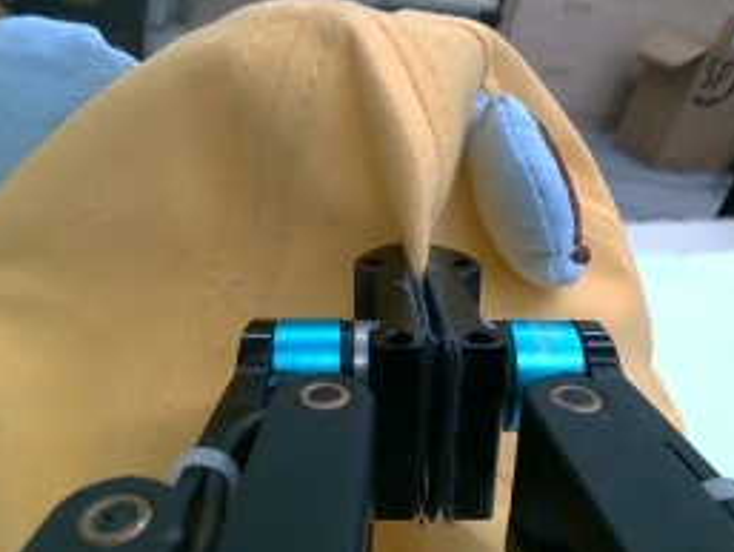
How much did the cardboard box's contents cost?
I can't tell what anything in the box cost from a photo.
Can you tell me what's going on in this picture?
A black gripper with bright blue parts is pinching a fold of yellow-orange fabric that has a padded light blue piece beside it.
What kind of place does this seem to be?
It looks like an indoor room, with a cardboard box in the background.
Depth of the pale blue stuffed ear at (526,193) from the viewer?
0.133 meters
